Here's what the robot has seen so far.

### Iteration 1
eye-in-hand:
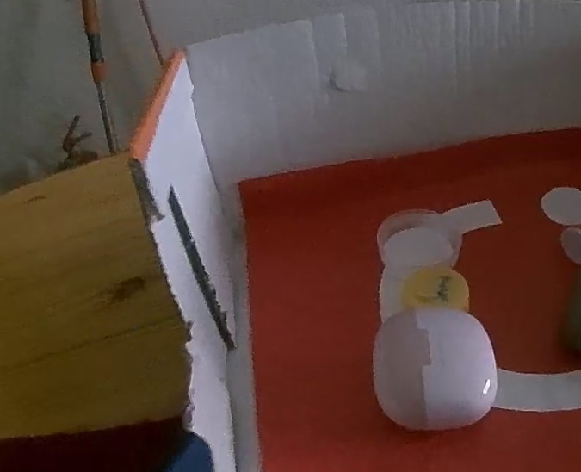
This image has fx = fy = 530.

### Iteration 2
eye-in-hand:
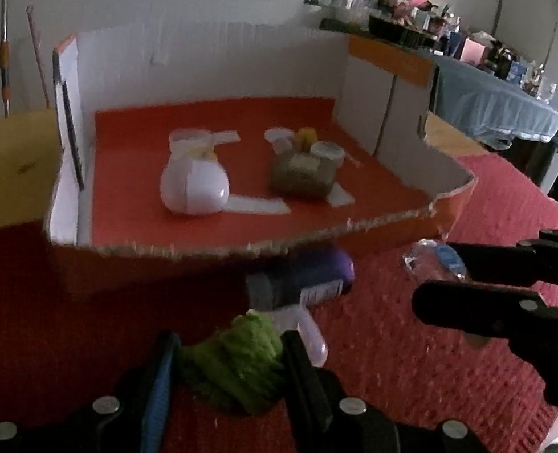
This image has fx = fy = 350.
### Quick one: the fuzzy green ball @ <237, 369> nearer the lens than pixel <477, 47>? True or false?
True.

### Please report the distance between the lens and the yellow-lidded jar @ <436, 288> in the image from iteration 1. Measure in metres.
The distance between the lens and the yellow-lidded jar @ <436, 288> in the image from iteration 1 is 0.225 meters.

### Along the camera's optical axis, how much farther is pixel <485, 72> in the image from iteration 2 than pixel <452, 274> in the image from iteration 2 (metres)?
Relative to pixel <452, 274> in the image from iteration 2, pixel <485, 72> in the image from iteration 2 is further back by 1.094 meters.

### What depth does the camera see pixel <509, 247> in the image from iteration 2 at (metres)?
The picture puts pixel <509, 247> in the image from iteration 2 at a depth of 0.143 meters.

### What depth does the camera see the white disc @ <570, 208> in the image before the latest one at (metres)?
The depth of the white disc @ <570, 208> in the image before the latest one is 0.264 meters.

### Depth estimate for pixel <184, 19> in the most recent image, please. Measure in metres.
Looking through the camera, pixel <184, 19> in the most recent image is about 1.108 meters away.

